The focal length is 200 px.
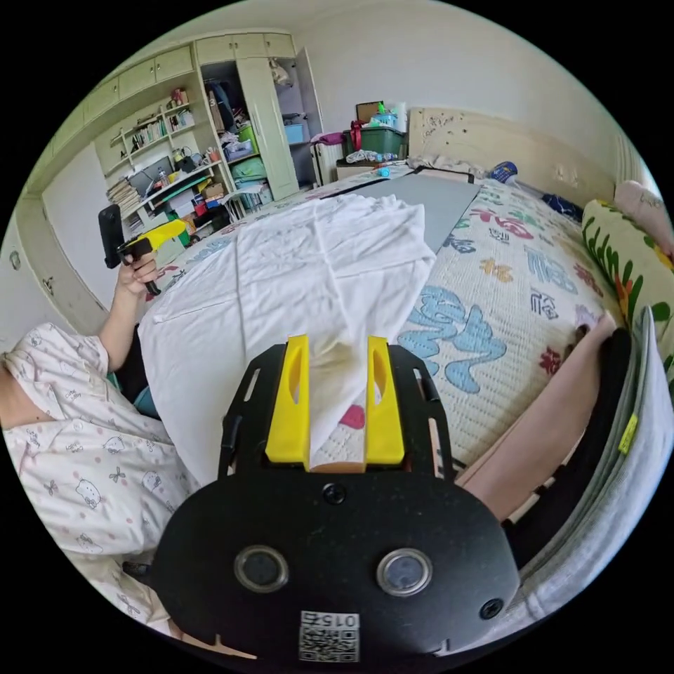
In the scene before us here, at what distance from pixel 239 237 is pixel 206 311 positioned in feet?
1.07

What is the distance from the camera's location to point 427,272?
279mm

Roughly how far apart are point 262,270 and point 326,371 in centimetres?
26.2

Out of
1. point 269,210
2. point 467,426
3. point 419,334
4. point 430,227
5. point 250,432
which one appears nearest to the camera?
point 250,432

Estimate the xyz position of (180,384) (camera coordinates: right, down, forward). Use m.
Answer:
(-0.233, 0.063, 0.238)

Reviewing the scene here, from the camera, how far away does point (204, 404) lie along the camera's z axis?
214mm

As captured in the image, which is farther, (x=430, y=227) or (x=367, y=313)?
(x=430, y=227)

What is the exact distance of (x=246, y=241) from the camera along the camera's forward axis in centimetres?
48.4

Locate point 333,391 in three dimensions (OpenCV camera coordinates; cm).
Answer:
(-0.4, 5.0, 20.1)

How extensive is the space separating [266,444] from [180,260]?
850 millimetres

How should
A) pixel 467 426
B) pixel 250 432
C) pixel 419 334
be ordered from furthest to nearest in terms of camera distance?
pixel 419 334 → pixel 467 426 → pixel 250 432

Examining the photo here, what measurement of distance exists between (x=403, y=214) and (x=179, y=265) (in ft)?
2.46

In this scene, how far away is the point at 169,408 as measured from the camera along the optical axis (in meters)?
0.22

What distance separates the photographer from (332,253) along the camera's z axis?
1.160 feet

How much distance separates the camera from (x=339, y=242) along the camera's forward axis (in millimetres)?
378

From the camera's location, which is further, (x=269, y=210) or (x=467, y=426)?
(x=269, y=210)

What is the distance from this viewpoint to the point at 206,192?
1.68m

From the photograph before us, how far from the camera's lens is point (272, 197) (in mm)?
2256

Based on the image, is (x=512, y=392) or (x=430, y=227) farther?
(x=430, y=227)

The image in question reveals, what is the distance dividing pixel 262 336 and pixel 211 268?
33.1 cm

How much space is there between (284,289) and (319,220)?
1.003 feet

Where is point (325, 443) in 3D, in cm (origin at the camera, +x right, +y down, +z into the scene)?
(-1.3, 10.5, 19.1)

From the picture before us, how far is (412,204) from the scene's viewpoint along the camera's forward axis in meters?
0.53
